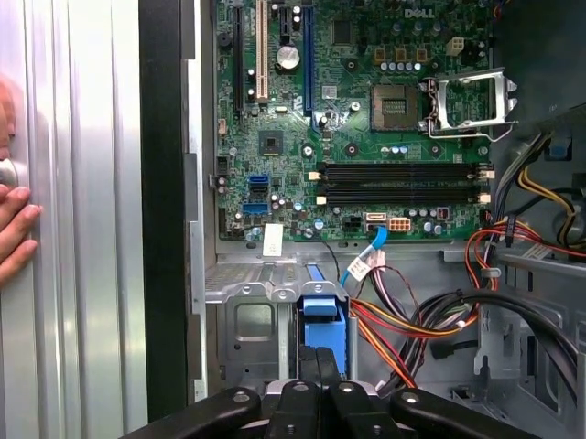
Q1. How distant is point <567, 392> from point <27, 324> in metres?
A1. 0.447m

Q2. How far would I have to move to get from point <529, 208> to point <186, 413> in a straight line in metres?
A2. 0.355m

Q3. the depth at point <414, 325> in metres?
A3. 0.268m

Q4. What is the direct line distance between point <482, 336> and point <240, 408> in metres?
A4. 0.253m

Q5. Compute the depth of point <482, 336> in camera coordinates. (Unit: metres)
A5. 0.285m

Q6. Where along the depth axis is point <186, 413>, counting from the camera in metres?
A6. 0.095m

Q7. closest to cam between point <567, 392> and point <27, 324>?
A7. point <567, 392>

